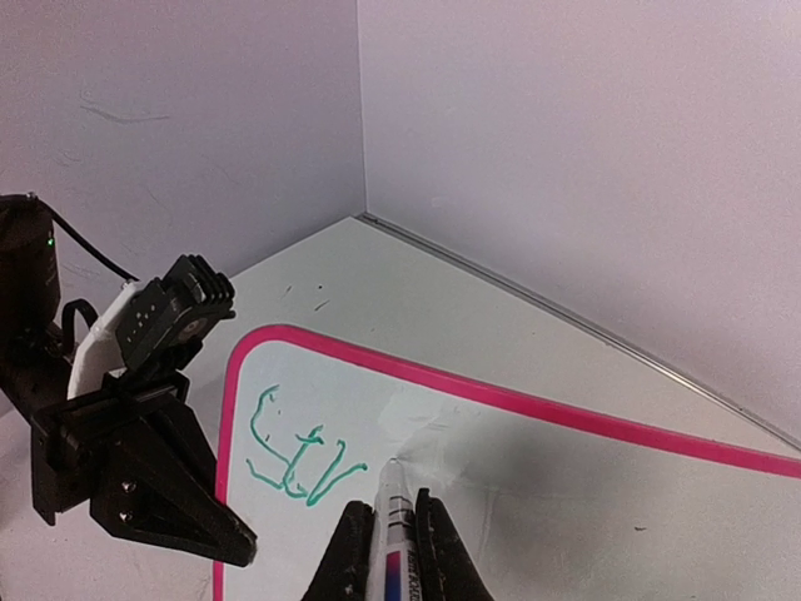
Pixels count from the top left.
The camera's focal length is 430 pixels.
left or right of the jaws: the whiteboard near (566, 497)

Right.

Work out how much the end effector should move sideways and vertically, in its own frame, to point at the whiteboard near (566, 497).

Right: 56 mm, then down: 28 mm.

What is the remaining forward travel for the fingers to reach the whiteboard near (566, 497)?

~23 mm.

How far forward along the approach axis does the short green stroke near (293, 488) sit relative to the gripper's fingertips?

~49 mm.

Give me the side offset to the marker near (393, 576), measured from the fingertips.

Left: 2 mm.

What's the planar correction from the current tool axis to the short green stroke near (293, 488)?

Left: 42 mm, then down: 52 mm.

